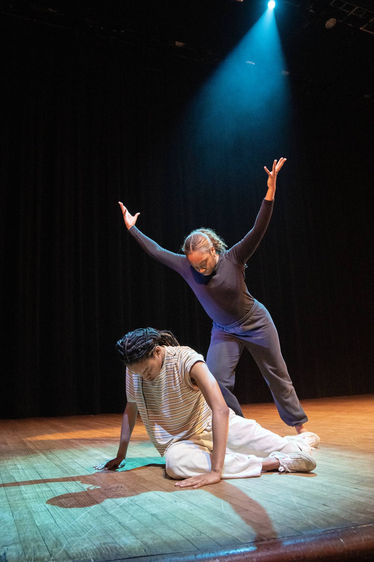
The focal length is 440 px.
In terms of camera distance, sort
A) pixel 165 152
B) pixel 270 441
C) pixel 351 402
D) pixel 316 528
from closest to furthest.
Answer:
pixel 316 528 < pixel 270 441 < pixel 351 402 < pixel 165 152

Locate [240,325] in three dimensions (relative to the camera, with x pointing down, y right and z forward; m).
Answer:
(0.23, 0.28, 2.28)

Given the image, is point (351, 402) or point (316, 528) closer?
point (316, 528)

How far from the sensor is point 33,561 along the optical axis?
2.79ft

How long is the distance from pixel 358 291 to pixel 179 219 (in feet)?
10.3

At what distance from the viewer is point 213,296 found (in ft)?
7.41

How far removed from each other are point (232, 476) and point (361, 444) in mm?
926

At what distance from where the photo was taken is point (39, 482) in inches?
63.0

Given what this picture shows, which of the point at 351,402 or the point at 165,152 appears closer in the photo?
the point at 351,402

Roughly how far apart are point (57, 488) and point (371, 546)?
1.02 m

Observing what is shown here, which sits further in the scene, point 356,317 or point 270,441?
point 356,317

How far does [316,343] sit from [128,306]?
2.85 metres

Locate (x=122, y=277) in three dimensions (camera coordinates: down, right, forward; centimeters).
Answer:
(-4, -75, 513)

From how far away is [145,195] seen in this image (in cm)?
552

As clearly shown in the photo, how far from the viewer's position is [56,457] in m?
2.14

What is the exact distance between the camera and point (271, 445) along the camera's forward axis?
166 cm

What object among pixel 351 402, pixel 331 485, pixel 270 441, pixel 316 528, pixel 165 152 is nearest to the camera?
pixel 316 528

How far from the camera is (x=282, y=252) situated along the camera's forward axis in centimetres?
633

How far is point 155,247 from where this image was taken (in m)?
2.43

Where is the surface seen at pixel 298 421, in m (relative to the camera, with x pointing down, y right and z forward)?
(0.72, 0.58, 2.25)

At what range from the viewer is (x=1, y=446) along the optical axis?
8.34ft

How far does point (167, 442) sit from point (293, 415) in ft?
2.83

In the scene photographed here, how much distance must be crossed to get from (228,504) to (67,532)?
43cm
